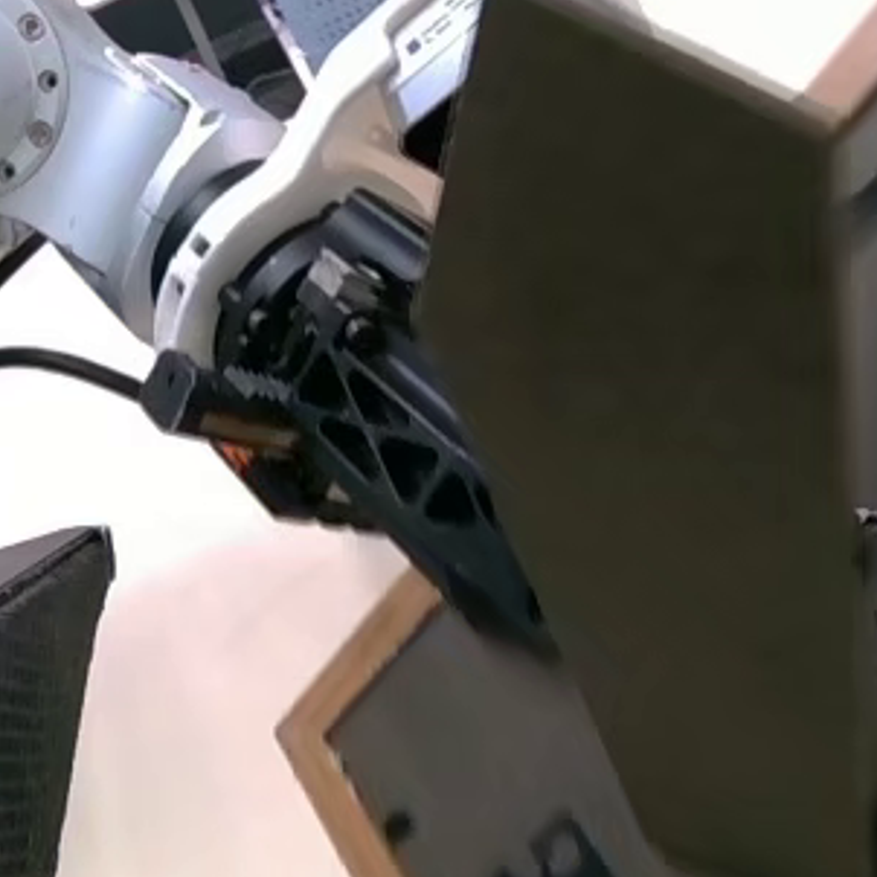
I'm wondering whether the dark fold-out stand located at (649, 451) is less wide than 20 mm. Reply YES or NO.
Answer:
NO
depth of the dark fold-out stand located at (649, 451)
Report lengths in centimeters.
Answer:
roughly 11.0 cm
